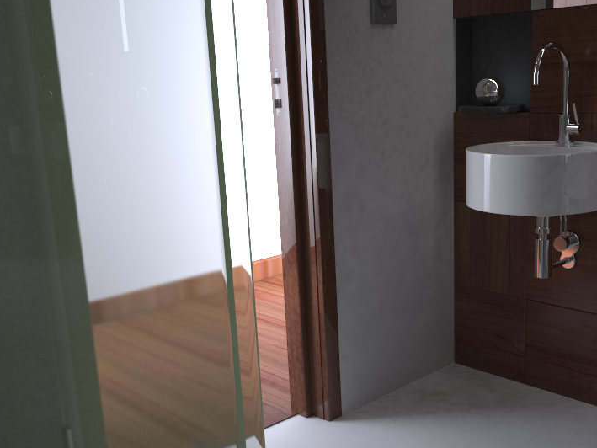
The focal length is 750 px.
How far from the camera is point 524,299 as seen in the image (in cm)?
255

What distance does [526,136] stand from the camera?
2438 millimetres

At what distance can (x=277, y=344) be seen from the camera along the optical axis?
314 centimetres

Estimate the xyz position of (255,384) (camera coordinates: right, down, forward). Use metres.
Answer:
(-0.07, 0.26, 1.21)

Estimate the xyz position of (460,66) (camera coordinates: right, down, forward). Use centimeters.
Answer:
(57, -56, 265)

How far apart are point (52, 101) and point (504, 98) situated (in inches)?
77.9

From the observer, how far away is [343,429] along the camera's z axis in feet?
7.73

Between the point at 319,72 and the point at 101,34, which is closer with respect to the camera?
the point at 101,34

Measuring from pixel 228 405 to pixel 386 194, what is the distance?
4.60ft

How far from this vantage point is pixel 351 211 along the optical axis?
2.37 m

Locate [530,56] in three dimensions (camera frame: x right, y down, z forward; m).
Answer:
(0.78, -0.57, 2.51)

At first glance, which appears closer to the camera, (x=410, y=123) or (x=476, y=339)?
(x=410, y=123)

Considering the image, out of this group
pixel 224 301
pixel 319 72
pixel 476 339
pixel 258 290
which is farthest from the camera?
pixel 258 290

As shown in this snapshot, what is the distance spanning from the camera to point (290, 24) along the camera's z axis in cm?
222

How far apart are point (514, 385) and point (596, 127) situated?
0.95 m

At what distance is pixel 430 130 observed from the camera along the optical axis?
2581 millimetres

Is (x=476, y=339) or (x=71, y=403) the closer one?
(x=71, y=403)

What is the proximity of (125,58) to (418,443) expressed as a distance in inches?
63.9

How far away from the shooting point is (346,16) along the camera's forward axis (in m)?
2.26

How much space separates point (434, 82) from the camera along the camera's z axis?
101 inches

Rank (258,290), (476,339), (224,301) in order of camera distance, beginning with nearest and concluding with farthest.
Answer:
(224,301) → (476,339) → (258,290)

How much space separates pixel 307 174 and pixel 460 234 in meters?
0.73

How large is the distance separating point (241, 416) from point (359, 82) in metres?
1.39
